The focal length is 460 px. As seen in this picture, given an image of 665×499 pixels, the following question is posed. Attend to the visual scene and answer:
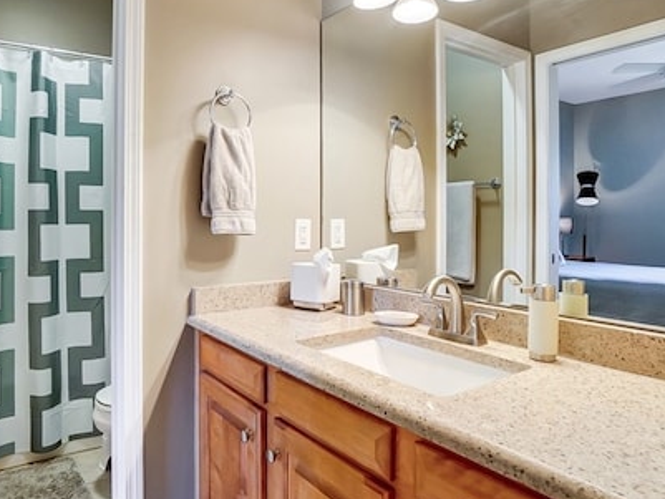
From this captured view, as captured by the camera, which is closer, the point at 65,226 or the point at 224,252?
the point at 224,252

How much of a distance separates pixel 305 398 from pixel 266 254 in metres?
0.76

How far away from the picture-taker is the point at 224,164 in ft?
5.00

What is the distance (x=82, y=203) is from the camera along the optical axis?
2.24 m

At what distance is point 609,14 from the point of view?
3.76 feet

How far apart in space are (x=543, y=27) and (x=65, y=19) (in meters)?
2.50

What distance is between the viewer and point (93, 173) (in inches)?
88.8

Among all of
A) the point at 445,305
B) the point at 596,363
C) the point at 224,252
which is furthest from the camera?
the point at 224,252

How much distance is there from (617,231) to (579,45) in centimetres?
46

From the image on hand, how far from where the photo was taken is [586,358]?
1170 millimetres

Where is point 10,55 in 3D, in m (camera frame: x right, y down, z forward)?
(-1.57, -0.95, 1.99)

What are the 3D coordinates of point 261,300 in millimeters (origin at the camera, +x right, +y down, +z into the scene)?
(-279, 190, 1728)

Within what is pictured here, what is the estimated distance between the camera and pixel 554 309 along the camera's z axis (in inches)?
45.2

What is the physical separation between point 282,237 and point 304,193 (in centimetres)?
21

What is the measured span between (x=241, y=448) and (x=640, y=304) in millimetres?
1074

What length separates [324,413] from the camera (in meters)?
1.05

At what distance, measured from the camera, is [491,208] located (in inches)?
56.6

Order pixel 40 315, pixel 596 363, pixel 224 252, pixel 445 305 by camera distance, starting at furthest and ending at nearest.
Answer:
pixel 40 315 > pixel 224 252 > pixel 445 305 > pixel 596 363

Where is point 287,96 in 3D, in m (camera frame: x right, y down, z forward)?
(-0.18, -0.60, 1.77)

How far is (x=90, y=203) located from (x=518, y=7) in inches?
81.3

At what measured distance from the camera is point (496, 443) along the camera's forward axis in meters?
0.73

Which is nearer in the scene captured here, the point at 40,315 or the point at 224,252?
the point at 224,252

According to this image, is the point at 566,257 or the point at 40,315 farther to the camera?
the point at 40,315
